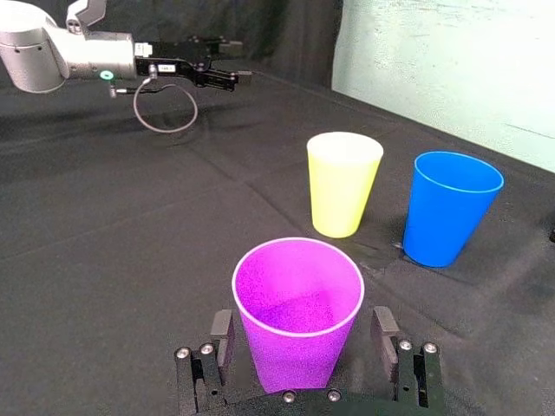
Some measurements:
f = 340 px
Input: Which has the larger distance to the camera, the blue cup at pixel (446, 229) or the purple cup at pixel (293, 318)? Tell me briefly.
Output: That would be the blue cup.
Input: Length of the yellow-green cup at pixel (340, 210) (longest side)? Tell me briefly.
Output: Somewhere around 9.7 centimeters.
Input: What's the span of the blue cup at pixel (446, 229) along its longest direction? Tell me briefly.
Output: Probably 9.3 centimeters.
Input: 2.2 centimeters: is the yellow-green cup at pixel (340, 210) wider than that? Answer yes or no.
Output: Yes.
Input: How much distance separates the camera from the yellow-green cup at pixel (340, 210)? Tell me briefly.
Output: It's about 29.7 centimeters away.
